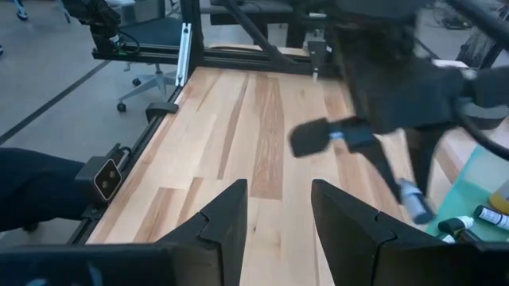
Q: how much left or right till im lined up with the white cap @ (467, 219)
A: 26.4 centimeters to the right to line up with the white cap @ (467, 219).
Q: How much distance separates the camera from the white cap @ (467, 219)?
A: Approximately 33.1 centimeters.
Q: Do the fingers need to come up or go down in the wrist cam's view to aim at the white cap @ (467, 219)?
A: Down.
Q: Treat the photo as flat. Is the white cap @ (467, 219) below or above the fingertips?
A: In the photo, the white cap @ (467, 219) is below the fingertips.
